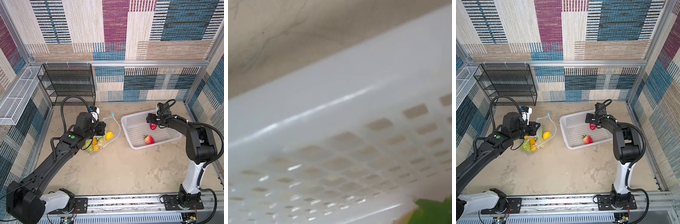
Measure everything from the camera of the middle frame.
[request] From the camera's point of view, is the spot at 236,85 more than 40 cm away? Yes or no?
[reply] no
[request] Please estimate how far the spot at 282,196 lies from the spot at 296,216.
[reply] ~4.1 cm
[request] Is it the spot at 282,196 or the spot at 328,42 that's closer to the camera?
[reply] the spot at 282,196
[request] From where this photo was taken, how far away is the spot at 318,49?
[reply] ~19.5 cm
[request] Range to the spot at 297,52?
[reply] ~20.3 cm
